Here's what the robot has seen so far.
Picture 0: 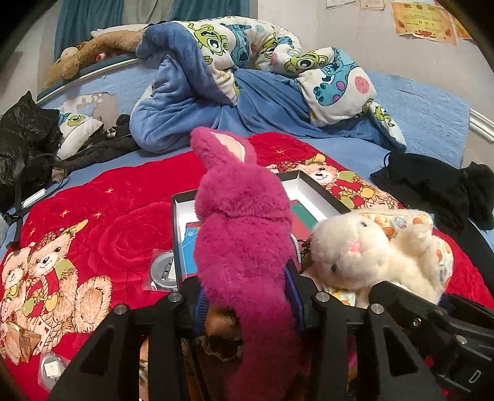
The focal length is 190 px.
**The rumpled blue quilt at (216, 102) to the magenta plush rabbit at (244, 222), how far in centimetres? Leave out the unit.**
66.3

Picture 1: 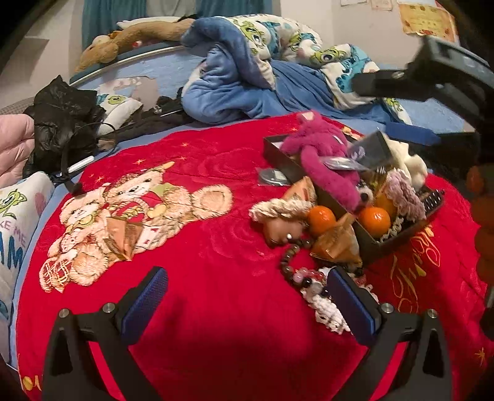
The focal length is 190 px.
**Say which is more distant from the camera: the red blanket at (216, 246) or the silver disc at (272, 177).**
silver disc

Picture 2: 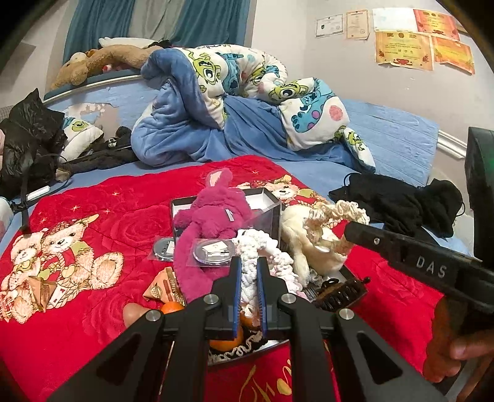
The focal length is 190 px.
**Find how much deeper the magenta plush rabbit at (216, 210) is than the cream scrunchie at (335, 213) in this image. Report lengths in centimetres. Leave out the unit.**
11.2

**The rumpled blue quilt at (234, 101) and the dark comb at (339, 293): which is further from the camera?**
rumpled blue quilt

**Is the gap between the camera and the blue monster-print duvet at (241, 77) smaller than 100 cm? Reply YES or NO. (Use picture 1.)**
YES

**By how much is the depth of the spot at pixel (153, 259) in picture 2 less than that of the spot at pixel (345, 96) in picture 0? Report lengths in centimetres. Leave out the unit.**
29.9

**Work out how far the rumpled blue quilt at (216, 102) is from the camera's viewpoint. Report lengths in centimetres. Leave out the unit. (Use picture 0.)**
60.7

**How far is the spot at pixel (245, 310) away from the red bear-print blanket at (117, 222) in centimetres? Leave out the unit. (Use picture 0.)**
29.7

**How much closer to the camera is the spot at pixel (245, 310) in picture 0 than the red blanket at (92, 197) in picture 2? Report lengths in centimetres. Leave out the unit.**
33.1

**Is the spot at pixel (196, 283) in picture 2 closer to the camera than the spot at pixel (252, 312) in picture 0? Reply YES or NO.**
NO

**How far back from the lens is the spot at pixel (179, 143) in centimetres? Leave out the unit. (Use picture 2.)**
67.5

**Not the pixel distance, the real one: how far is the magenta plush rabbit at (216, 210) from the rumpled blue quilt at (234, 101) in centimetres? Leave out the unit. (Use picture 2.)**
72.7

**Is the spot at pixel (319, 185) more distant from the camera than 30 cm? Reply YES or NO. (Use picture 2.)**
YES

